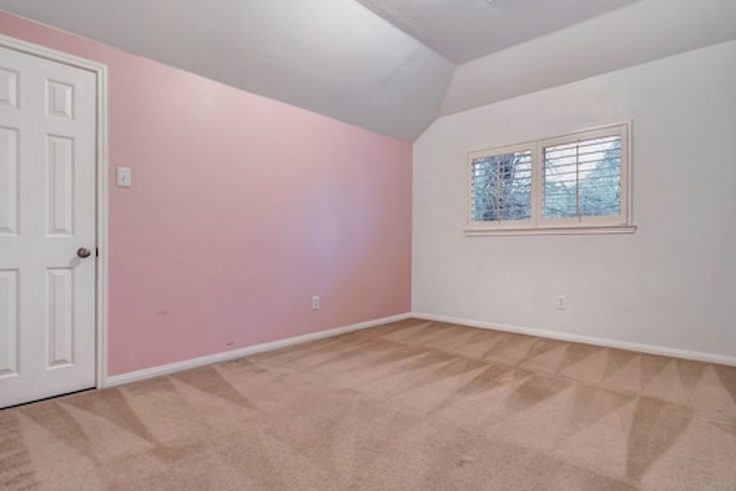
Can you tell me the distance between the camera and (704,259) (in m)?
3.12

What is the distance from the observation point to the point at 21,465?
5.16ft

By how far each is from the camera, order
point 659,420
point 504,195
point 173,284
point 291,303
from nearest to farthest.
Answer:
point 659,420 < point 173,284 < point 291,303 < point 504,195

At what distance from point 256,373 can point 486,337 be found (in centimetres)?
227

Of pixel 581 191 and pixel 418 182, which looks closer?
pixel 581 191

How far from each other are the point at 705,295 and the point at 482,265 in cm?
185

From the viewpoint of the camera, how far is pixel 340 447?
175 cm

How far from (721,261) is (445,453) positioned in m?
2.84

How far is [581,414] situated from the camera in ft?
6.98

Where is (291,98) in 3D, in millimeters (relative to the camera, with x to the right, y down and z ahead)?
(-693, -1324, 3446)

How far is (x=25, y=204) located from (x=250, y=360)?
1.78m

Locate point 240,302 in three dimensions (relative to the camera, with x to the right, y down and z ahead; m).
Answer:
(-1.06, 0.47, 3.13)

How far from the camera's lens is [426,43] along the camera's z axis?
11.5 ft

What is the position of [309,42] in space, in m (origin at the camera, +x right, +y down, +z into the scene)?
(-0.47, -1.61, 3.04)

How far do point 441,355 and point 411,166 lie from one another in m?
2.58

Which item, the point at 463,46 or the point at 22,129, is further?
the point at 463,46

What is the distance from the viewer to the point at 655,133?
330 centimetres

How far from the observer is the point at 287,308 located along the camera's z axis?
3.48 metres

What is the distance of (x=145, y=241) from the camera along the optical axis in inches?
102

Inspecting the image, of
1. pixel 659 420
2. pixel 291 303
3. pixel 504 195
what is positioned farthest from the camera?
pixel 504 195

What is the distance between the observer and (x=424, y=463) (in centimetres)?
164

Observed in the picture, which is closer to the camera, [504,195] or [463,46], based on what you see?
[463,46]

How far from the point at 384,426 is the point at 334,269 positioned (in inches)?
83.9
